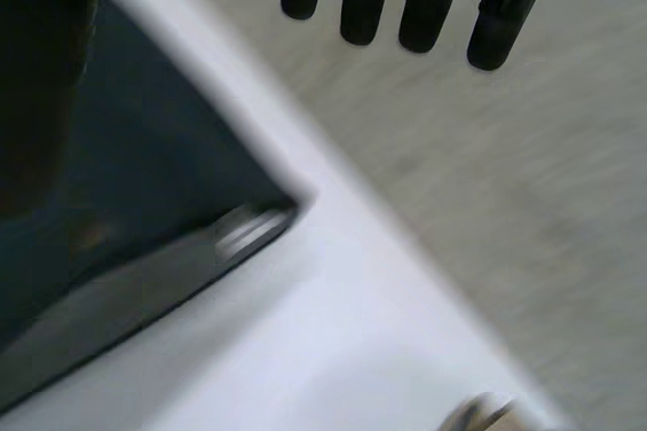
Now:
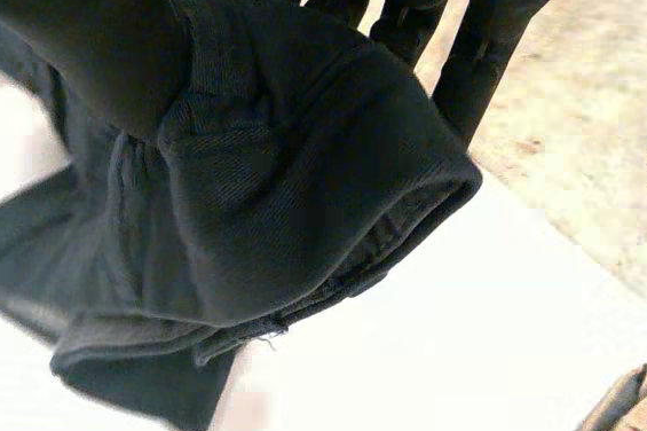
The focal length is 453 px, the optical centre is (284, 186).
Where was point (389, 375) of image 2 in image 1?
[206, 413]
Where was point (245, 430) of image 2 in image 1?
out of view
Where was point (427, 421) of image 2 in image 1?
out of view
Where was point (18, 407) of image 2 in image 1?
out of view
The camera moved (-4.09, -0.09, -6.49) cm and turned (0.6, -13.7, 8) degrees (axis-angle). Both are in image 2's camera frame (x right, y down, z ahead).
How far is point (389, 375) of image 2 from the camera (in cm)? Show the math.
Same point in image 1: (206, 413)
Lens distortion: small
Corrected for the turn = (206, 413) rotated by (-0.6, 13.7, -8) degrees = (347, 419)
Disparity in y = 419 − 375 = 44 px
Pixels from centre = 419 − 186 = 233 px
Depth = (focal length × move down − pixels from centre × move ahead) ÷ disparity = (453 × (-0.09) − 233 × (-6.49)) ÷ 44 = (-40.77 − (-1512.17)) ÷ 44 = 1471.4 ÷ 44 = 33.4 cm
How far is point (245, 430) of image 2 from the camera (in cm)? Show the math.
Same point in image 1: out of view, so can't triangulate
Depth ≈ 27.2 cm
